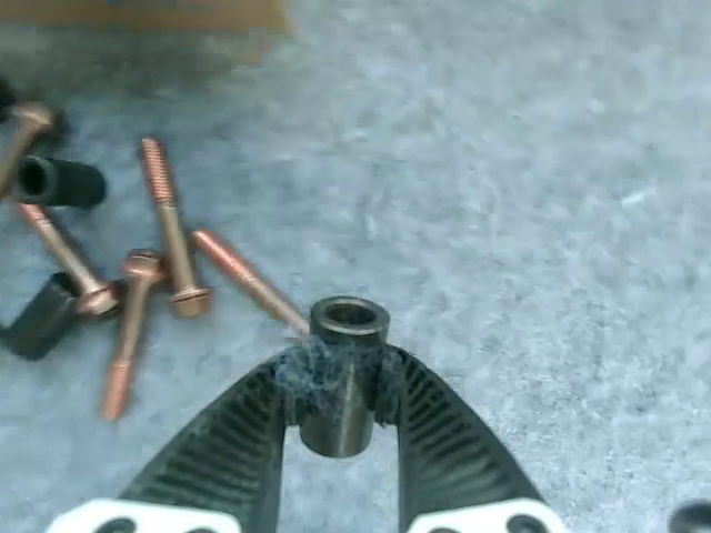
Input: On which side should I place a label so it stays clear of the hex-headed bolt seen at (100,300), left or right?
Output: right
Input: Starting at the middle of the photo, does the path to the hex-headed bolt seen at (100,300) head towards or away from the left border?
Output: towards
